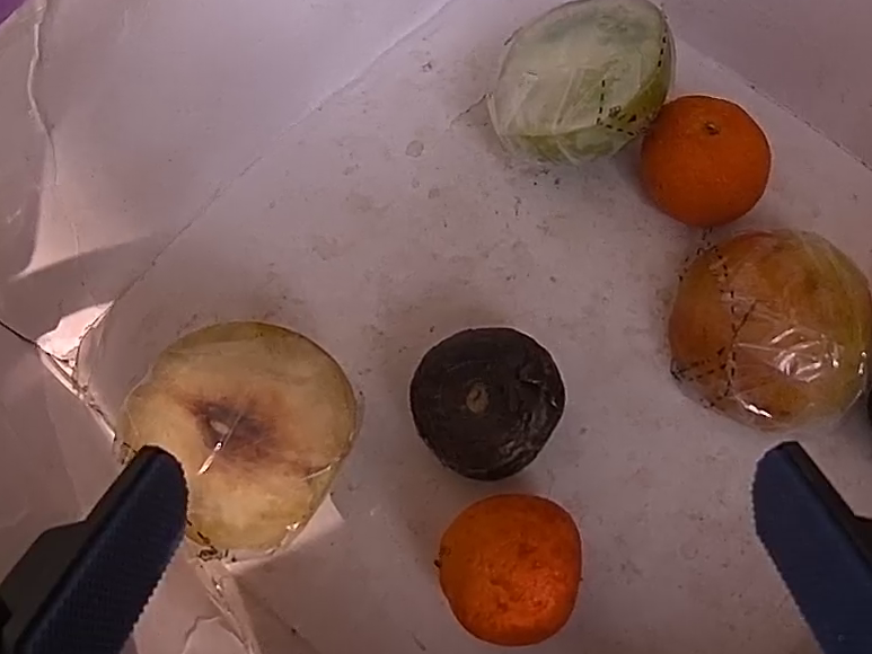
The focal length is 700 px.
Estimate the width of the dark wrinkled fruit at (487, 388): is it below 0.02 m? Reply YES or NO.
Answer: NO
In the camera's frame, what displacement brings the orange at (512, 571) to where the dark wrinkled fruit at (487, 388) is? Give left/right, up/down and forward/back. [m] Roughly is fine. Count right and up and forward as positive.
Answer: -0.01, 0.04, 0.03
